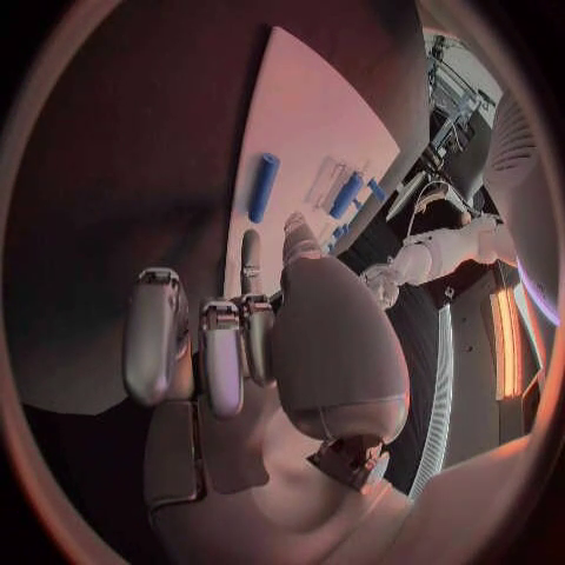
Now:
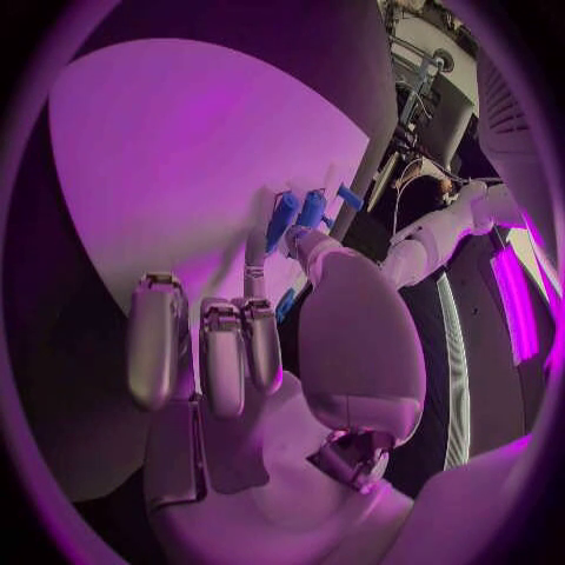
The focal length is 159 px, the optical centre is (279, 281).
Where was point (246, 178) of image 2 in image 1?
[323, 146]
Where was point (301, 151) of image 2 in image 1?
[354, 143]
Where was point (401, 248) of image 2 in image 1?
[411, 250]
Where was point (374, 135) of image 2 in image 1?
[405, 149]
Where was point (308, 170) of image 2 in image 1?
[354, 157]
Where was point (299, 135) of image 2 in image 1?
[355, 132]
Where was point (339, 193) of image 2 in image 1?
[370, 184]
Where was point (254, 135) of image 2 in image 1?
[335, 123]
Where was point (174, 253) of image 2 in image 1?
[276, 170]
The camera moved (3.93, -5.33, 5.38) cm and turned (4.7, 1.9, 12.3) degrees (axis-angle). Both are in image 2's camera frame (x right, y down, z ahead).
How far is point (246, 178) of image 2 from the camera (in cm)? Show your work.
Same point in image 1: (323, 146)
Lens distortion: too large to triangulate
Estimated depth ≈ 9.5 cm
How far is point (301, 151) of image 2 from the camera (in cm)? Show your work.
Same point in image 1: (354, 143)
Lens distortion: too large to triangulate
Estimated depth ≈ 12.0 cm
